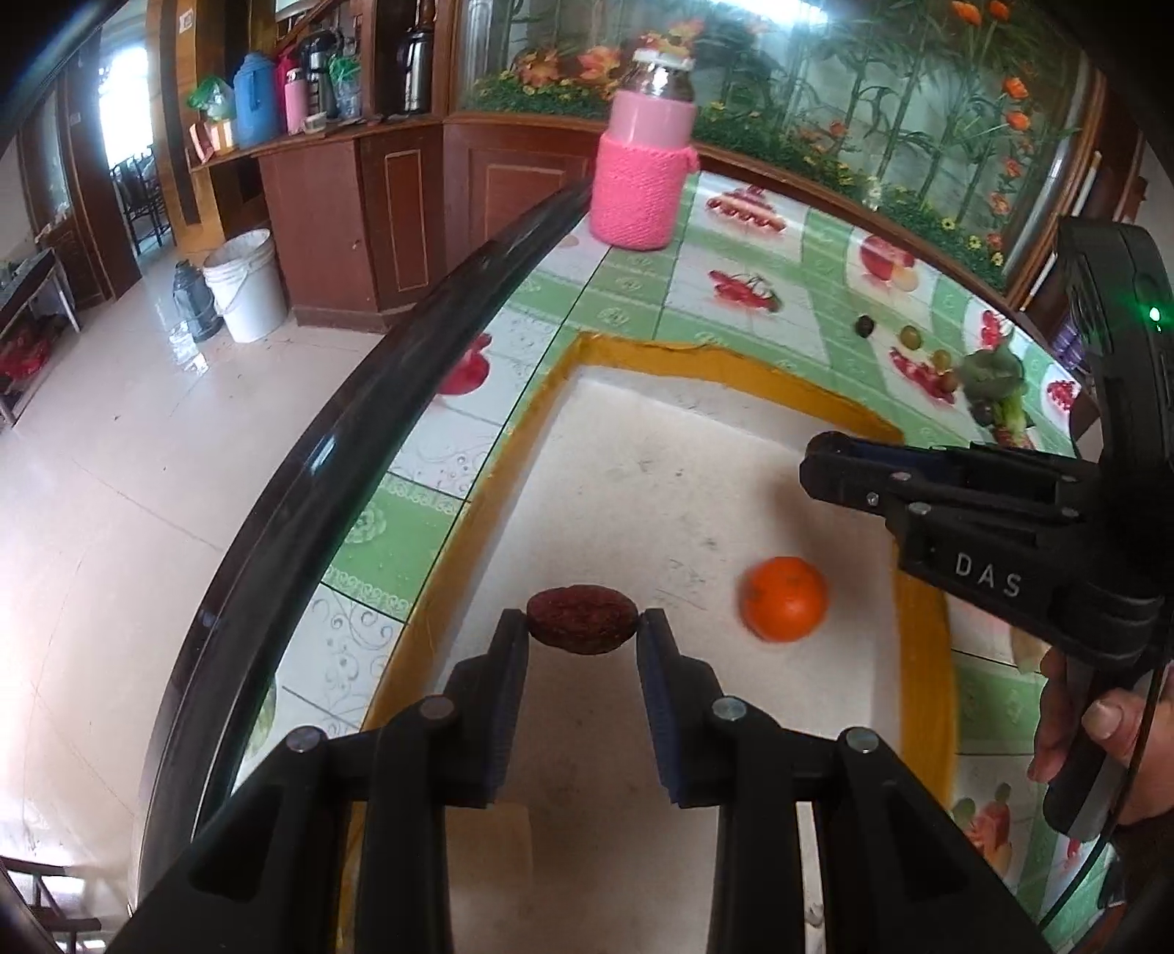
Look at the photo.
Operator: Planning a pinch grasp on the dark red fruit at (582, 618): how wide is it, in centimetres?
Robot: 1.9 centimetres
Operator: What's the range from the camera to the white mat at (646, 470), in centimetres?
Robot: 21.0 centimetres
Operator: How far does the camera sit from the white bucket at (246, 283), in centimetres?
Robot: 110.8 centimetres
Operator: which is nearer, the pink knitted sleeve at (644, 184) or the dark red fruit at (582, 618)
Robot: The dark red fruit
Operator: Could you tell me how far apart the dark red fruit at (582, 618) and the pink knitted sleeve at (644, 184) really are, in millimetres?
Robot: 338 millimetres
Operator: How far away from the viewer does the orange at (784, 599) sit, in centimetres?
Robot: 15.5 centimetres
